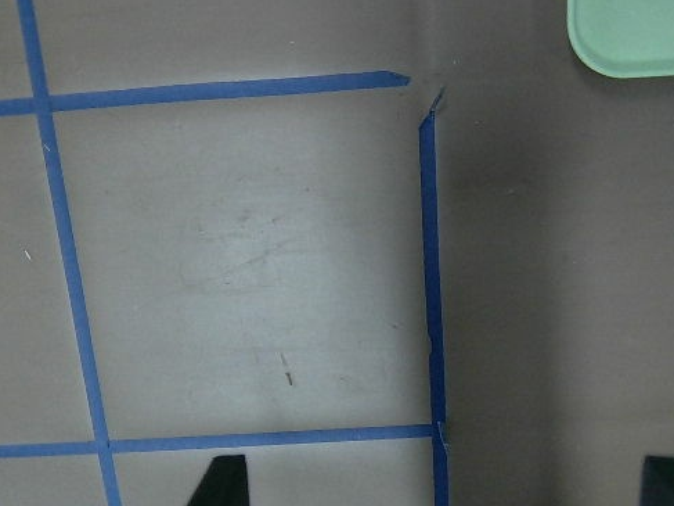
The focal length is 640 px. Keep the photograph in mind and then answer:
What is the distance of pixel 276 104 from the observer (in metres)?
0.40

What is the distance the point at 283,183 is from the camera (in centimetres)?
40.8

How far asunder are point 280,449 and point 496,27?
0.31 metres

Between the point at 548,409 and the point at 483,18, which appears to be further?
the point at 548,409

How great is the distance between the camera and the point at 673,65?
1.219 feet

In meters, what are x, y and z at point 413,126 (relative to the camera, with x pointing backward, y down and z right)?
(-0.395, -0.078, 0.047)

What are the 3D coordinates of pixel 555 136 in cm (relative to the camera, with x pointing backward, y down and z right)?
(-39.0, -7.2, 13.5)

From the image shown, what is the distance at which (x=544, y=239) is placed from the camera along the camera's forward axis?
40.3 cm

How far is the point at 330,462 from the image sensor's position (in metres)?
0.45

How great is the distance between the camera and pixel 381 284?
0.42 meters

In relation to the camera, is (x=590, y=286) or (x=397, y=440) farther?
(x=397, y=440)

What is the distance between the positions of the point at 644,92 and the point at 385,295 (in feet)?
0.66

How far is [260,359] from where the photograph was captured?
0.43 meters

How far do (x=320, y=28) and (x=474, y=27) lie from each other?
92 mm

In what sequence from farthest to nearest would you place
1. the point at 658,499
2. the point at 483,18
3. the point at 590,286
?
the point at 590,286
the point at 483,18
the point at 658,499

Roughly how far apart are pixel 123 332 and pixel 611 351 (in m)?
0.33

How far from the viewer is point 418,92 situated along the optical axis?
0.39 metres

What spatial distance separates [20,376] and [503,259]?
33.6 centimetres

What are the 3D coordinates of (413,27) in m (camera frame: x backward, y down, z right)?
(-0.383, -0.135, 0.046)

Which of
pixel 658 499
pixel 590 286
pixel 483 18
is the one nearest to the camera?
pixel 658 499

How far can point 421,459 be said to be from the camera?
0.44 m

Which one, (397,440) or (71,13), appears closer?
(71,13)

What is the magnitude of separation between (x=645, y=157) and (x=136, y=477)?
404 mm
